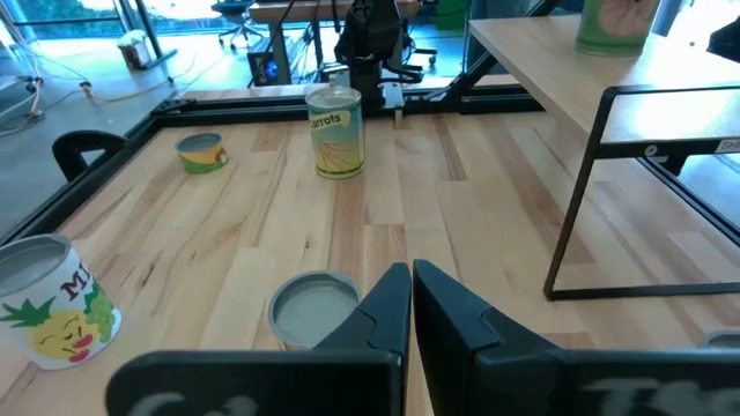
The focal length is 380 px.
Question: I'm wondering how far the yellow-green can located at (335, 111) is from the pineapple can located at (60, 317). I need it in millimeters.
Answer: Approx. 314 mm.

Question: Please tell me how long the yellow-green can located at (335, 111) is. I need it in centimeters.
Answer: Approx. 11.3 cm.

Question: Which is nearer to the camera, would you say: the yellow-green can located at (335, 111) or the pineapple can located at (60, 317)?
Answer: The pineapple can.

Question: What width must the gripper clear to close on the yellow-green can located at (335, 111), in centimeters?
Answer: Approx. 6.3 cm.

